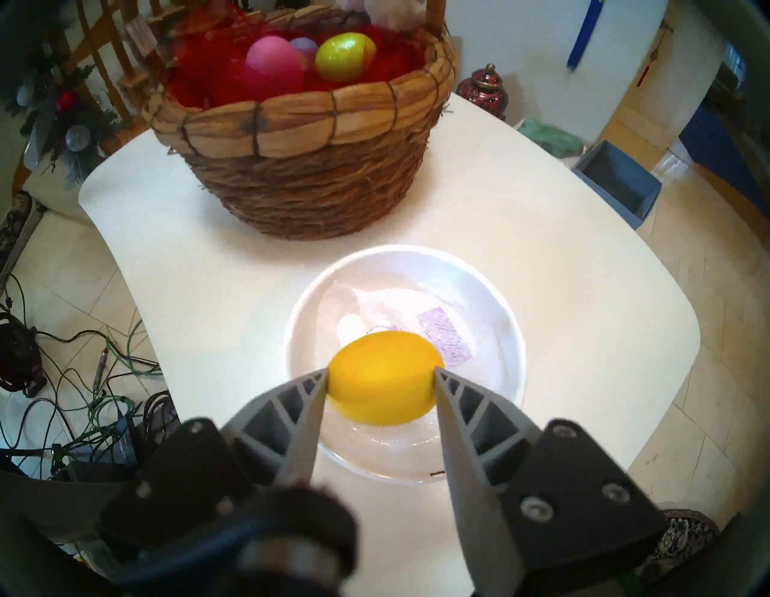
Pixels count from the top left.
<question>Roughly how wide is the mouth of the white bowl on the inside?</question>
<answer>Approx. 12.6 centimetres</answer>
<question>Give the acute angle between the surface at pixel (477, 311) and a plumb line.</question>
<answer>Approx. 18 deg</answer>
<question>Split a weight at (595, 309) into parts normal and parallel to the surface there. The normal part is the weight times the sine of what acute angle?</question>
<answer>Approx. 90 deg</answer>
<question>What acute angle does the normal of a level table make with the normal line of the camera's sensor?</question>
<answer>Approx. 26 deg</answer>
